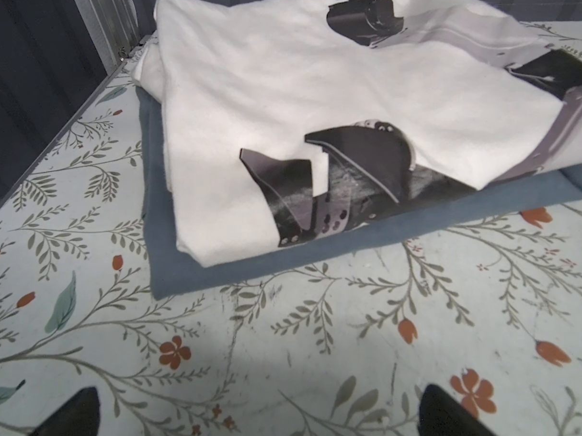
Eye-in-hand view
Question: Check the distance from my fingertips to the flowered table cover at (552, 309). Measure in cm.
Answer: Approx. 14.5 centimeters

Question: Relative to the TCP, is the cloth at (271, 78) off to the right? Yes or no?
Answer: Yes

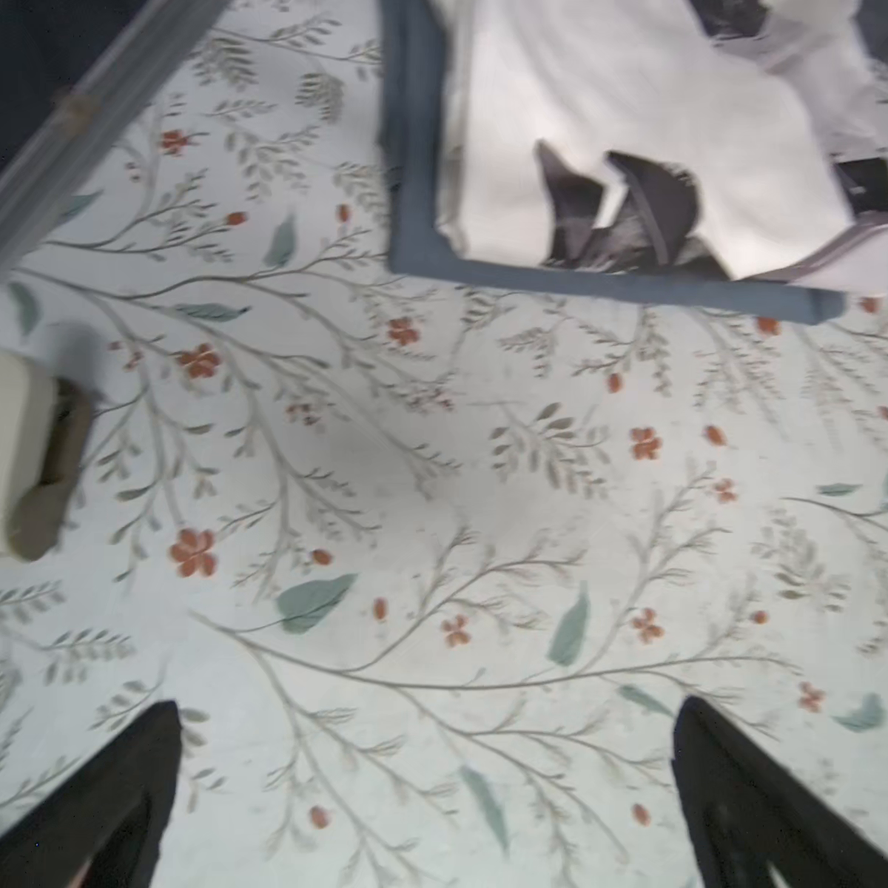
Question: Check the distance from my fingertips to the flowered table cover at (447, 522). Measure in cm.
Answer: Approx. 12.5 centimeters

